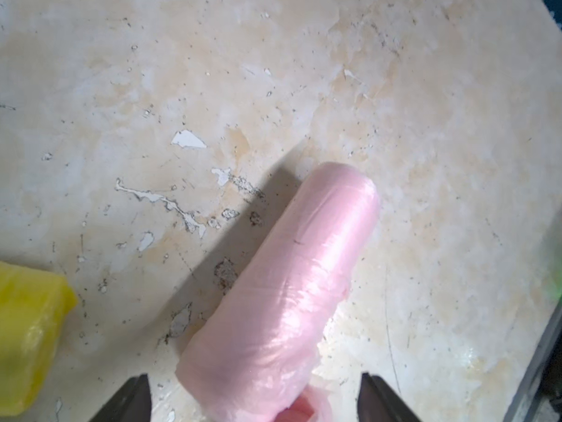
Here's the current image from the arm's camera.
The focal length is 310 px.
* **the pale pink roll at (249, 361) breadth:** 47 mm
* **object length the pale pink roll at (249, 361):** 135 mm
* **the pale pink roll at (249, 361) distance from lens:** 136 mm
